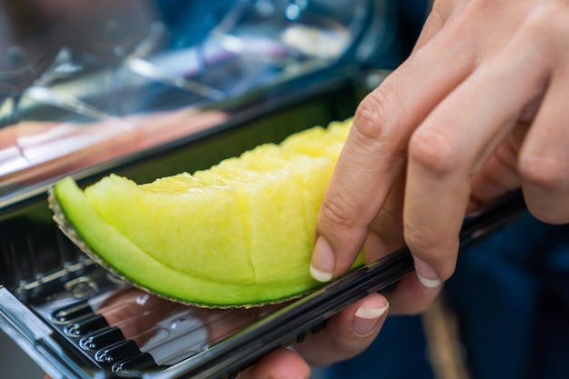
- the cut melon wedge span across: 4.6 centimeters
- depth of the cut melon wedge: 32.4 centimeters
